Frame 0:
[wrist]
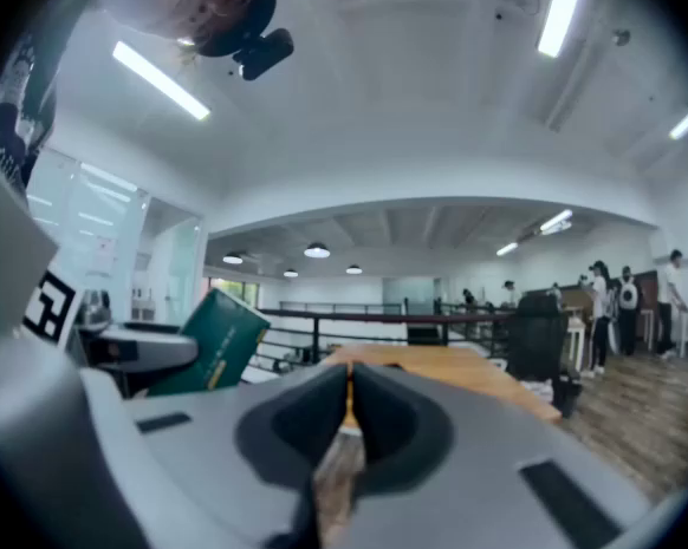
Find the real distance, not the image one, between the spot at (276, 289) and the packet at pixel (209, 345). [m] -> roughly 7.86 m
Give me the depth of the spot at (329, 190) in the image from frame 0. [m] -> roughly 1.90 m
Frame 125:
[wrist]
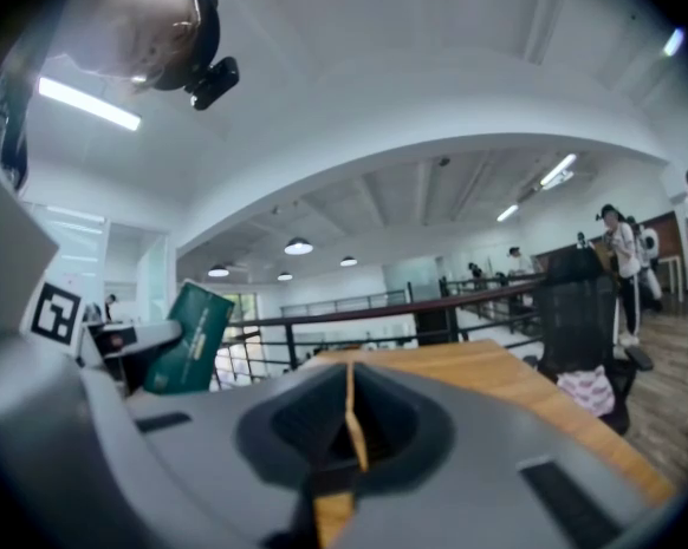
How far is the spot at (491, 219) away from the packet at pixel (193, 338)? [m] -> roughly 7.59 m
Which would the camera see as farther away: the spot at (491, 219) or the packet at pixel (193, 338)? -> the spot at (491, 219)
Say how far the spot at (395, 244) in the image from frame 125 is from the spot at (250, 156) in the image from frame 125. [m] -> roughly 5.35 m
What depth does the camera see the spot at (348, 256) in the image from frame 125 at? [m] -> roughly 6.39 m
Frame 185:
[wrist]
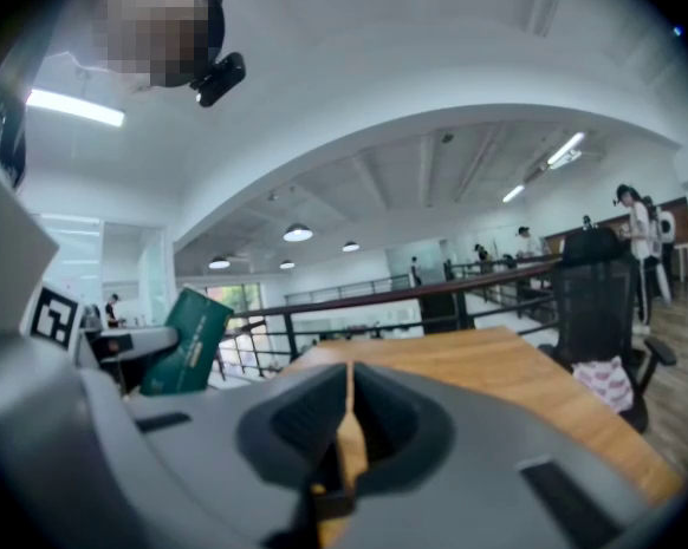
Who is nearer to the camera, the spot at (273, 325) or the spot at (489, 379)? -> the spot at (489, 379)
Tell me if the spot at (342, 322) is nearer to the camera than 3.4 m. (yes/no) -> no
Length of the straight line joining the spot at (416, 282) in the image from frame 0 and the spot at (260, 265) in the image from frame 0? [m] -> roughly 5.73 m
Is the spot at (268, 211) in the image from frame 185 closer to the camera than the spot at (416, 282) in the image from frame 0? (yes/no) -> yes
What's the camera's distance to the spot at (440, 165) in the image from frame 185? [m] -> roughly 3.64 m
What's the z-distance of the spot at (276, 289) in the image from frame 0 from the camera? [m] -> roughly 7.47 m
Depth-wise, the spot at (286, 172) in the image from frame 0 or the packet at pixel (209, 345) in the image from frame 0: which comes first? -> the packet at pixel (209, 345) in the image from frame 0
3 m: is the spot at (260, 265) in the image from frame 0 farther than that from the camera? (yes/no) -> yes
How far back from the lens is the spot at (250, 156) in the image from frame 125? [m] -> roughly 1.72 m
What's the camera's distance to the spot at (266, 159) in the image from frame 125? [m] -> roughly 1.60 m
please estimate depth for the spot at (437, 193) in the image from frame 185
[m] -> roughly 4.96 m
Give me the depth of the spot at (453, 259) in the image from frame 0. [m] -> roughly 6.00 m
